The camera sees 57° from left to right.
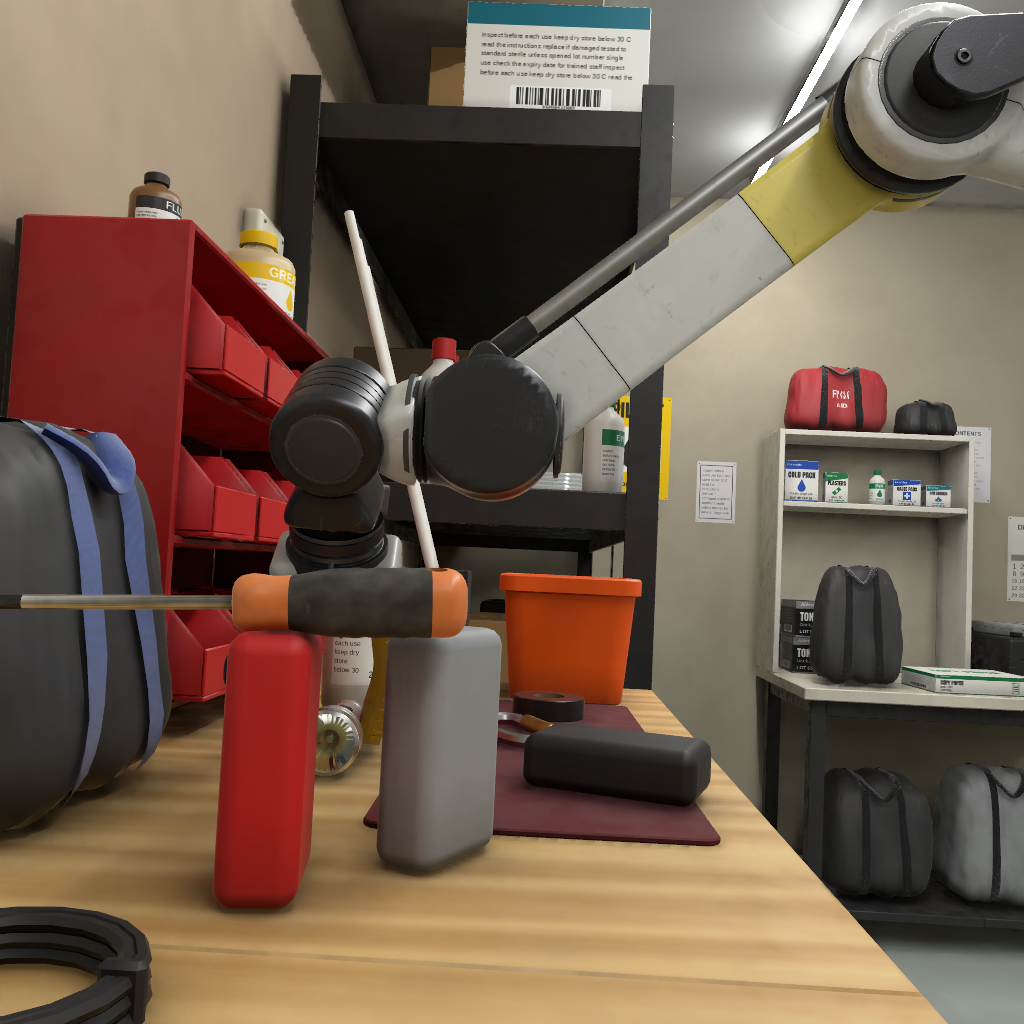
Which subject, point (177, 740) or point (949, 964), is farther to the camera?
point (949, 964)

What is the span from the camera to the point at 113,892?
15.90 inches

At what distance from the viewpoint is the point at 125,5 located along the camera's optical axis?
956mm

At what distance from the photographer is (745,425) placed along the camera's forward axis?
11.119 ft

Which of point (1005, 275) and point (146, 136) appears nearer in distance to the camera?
point (146, 136)

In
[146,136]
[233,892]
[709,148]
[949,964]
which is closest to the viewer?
[233,892]

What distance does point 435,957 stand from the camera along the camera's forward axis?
35.3cm

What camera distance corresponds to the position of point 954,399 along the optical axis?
11.056ft

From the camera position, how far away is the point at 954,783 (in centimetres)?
289.1

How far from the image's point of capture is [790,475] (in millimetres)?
3158

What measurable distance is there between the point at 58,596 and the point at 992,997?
281.2cm

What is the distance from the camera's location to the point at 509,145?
1578 mm

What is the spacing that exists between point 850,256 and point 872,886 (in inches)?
84.31

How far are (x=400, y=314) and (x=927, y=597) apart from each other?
6.869ft

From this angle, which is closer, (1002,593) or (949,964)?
(949,964)

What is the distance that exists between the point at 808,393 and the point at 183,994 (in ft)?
10.23

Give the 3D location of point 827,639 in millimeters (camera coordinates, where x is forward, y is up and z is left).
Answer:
(2793, -379, -939)

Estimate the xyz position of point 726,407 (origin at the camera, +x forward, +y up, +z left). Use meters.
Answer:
(3.395, 0.378, -0.776)

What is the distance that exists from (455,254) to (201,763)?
167.7cm

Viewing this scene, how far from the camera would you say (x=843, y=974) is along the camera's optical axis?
35.5 cm

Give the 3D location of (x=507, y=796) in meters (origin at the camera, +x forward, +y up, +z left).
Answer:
(0.589, -0.178, 0.003)

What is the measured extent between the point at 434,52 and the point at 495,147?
41.9cm

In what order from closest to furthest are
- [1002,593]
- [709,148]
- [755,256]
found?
[755,256]
[709,148]
[1002,593]
